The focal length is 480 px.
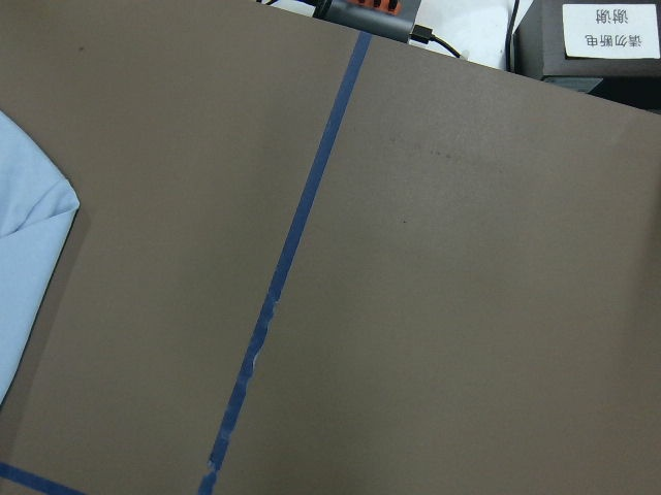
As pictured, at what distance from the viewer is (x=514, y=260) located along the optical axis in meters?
0.355

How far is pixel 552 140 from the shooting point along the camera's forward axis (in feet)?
1.199

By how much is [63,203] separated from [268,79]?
0.187 meters

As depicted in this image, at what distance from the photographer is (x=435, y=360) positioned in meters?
0.348

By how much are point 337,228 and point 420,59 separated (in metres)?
0.150

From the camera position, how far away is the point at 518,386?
0.344m

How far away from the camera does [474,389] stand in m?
0.345

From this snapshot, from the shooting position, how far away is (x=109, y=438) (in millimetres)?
348

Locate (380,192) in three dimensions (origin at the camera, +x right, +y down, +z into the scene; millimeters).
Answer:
(37, -41, 365)

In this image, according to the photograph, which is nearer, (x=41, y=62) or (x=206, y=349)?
(x=206, y=349)

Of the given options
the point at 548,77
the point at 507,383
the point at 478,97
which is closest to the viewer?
the point at 507,383

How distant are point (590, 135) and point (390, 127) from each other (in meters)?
0.152

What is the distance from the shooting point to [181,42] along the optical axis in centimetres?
38.7

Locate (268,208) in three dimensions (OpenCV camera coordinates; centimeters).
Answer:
(-4.9, -2.9, 36.7)

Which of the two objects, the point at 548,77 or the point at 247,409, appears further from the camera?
the point at 548,77

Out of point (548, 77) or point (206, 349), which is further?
point (548, 77)

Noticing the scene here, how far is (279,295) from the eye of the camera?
35.8 cm

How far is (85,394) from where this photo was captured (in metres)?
0.353

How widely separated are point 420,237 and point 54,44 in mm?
337

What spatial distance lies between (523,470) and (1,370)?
385 millimetres

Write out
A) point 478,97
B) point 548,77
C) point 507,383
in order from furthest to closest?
1. point 548,77
2. point 478,97
3. point 507,383

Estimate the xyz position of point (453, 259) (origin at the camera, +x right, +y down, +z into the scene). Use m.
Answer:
(0.091, 0.010, 0.357)

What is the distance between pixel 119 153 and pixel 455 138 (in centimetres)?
26.4
